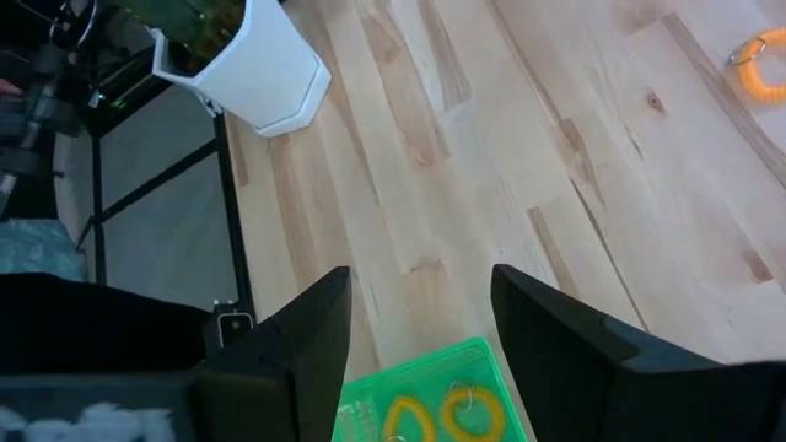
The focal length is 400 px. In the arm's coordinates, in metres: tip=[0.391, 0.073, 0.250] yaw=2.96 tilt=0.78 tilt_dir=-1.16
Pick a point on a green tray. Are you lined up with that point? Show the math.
Green tray: at (462, 364)
Where the gripper would land if lowered straight down: (555, 314)
Error right in the picture ≈ -0.078 m
Error up in the picture ≈ -0.041 m
Picture right, in the arm's axes = (cos(yaw), sin(yaw)) = (cos(2.96), sin(2.96)) = (-0.984, 0.181)
Picture up, in the arm's axes = (-sin(yaw), cos(yaw)) = (-0.181, -0.984)
Move = error right * picture right + error up * picture up = -0.078 * (-0.984, 0.181) + (-0.041) * (-0.181, -0.984) = (0.084, 0.026) m
Goal = tip + move = (0.391, 0.073) + (0.084, 0.026) = (0.475, 0.099) m
Distance to move = sqrt(0.084^2 + 0.026^2) = 0.088 m
Lined up (within 0.02 m)? 0.088 >= 0.02, so no
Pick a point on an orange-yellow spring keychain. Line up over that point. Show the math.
Orange-yellow spring keychain: at (768, 92)
Where the gripper would land if lowered straight down: (555, 314)
Error right in the picture ≈ 0.163 m
Error up in the picture ≈ 0.156 m
Picture right, in the arm's axes = (cos(yaw), sin(yaw)) = (cos(2.96), sin(2.96)) = (-0.984, 0.181)
Picture up, in the arm's axes = (-sin(yaw), cos(yaw)) = (-0.181, -0.984)
Move = error right * picture right + error up * picture up = 0.163 * (-0.984, 0.181) + 0.156 * (-0.181, -0.984) = (-0.189, -0.124) m
Goal = tip + move = (0.391, 0.073) + (-0.189, -0.124) = (0.202, -0.051) m
Distance to move = sqrt((-0.189)^2 + (-0.124)^2) = 0.226 m
Already lined up (within 0.02 m)? 0.226 >= 0.02, so no
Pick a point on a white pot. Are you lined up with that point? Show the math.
White pot: at (265, 79)
Where the gripper would land if lowered straight down: (555, 314)
Error right in the picture ≈ -0.243 m
Error up in the picture ≈ 0.237 m
Picture right, in the arm's axes = (cos(yaw), sin(yaw)) = (cos(2.96), sin(2.96)) = (-0.984, 0.181)
Picture up, in the arm's axes = (-sin(yaw), cos(yaw)) = (-0.181, -0.984)
Move = error right * picture right + error up * picture up = -0.243 * (-0.984, 0.181) + 0.237 * (-0.181, -0.984) = (0.196, -0.277) m
Goal = tip + move = (0.391, 0.073) + (0.196, -0.277) = (0.587, -0.204) m
Distance to move = sqrt(0.196^2 + (-0.277)^2) = 0.339 m
Lined up (within 0.02 m)? 0.339 >= 0.02, so no
